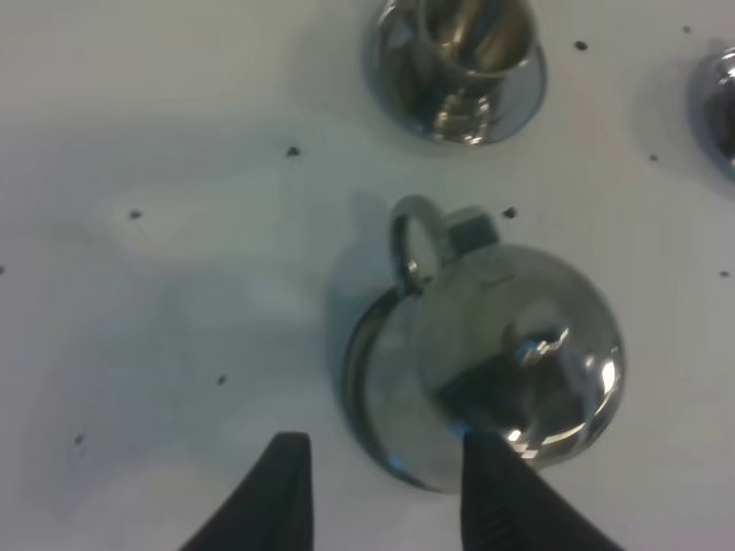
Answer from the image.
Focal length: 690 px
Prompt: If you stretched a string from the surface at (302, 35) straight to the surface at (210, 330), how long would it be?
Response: About 15.7 cm, straight-line.

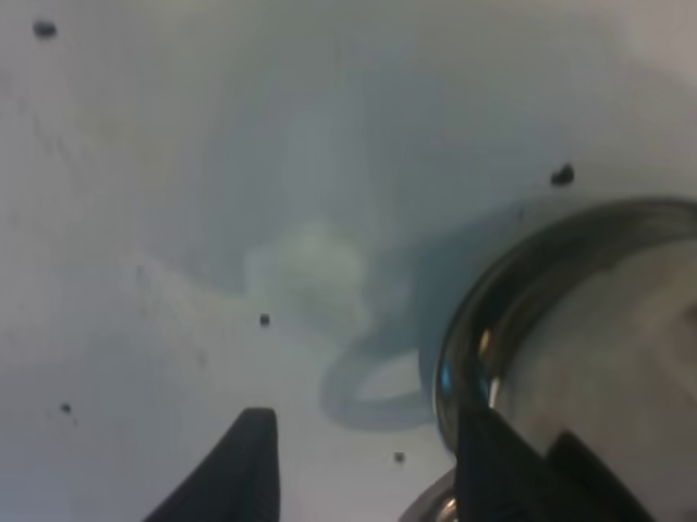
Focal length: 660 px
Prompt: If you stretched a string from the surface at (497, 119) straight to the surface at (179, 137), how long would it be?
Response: About 7.5 cm, straight-line.

